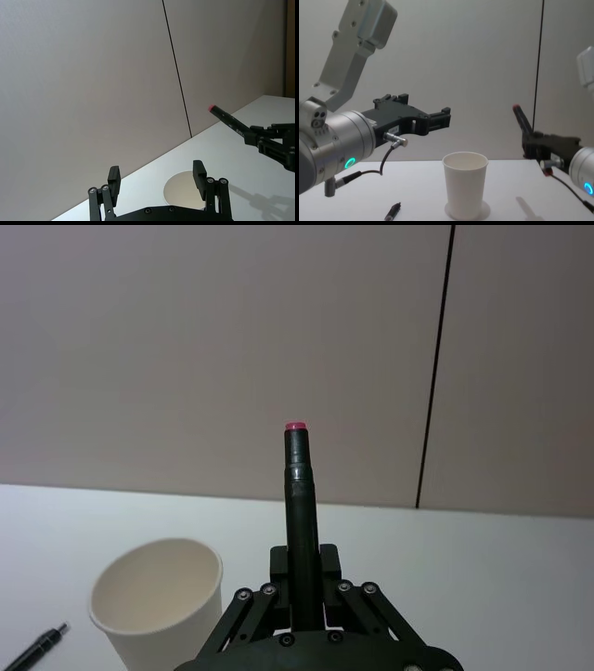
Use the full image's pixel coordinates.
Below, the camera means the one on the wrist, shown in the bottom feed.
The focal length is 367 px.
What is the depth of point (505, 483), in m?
0.464
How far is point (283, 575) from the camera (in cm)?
15.6
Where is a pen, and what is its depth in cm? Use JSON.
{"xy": [299, 494], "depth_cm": 17.3}
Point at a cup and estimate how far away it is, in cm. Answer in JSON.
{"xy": [158, 597], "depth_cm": 28.9}
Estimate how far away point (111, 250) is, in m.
0.397
